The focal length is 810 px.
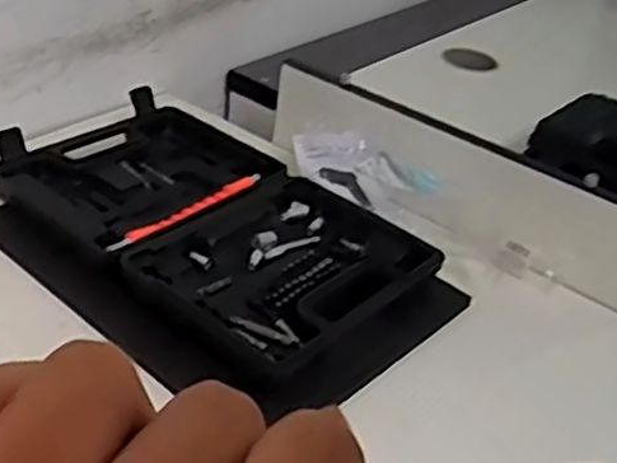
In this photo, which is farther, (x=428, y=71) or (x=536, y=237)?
(x=428, y=71)

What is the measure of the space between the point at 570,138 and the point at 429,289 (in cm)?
25.6

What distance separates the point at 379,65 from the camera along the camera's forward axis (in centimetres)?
121.2

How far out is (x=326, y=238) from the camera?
0.695 m

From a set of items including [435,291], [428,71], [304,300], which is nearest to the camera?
[304,300]

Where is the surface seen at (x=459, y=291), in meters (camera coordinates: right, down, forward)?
(0.128, 0.051, 0.684)

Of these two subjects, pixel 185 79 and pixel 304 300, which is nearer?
pixel 304 300

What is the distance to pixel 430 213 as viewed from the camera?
75.8 cm

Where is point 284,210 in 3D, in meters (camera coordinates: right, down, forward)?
(-0.021, -0.019, 0.721)

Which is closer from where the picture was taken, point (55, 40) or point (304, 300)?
point (304, 300)

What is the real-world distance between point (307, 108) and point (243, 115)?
208 mm

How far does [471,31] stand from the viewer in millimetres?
1156

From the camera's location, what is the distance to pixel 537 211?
27.42 inches

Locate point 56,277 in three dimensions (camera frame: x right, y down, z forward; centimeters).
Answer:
(-19.2, 3.5, 62.2)

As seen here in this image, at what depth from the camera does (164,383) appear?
555mm

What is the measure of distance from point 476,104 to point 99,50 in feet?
1.871

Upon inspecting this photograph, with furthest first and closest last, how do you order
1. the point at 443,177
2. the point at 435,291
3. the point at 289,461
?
the point at 443,177, the point at 435,291, the point at 289,461

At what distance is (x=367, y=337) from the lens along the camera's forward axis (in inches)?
23.19

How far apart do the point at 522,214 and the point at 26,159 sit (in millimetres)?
432

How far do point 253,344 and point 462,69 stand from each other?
2.303 feet

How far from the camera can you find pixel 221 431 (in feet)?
0.407

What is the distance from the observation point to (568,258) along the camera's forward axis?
690mm

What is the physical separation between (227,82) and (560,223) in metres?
0.490
